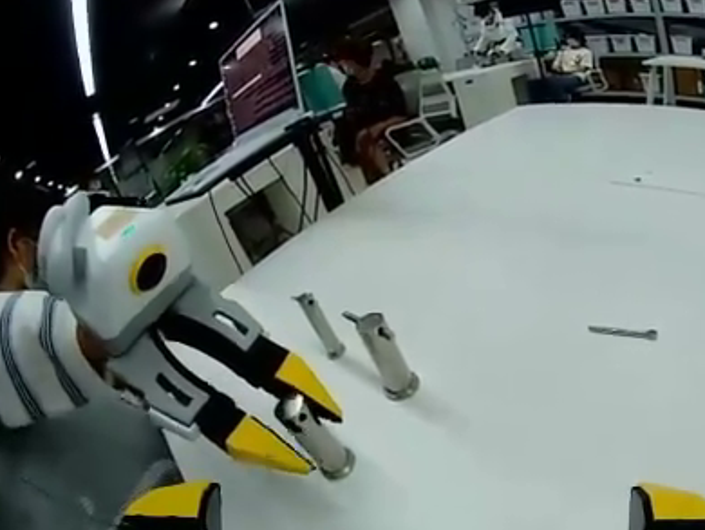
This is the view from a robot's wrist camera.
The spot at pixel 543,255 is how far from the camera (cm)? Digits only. 33.6
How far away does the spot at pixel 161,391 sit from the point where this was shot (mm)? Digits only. 183
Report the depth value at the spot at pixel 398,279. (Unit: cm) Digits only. 39.9
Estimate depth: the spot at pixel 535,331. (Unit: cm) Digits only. 25.8
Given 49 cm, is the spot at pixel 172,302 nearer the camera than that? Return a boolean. true
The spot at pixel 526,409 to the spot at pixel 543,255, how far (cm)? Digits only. 18.1
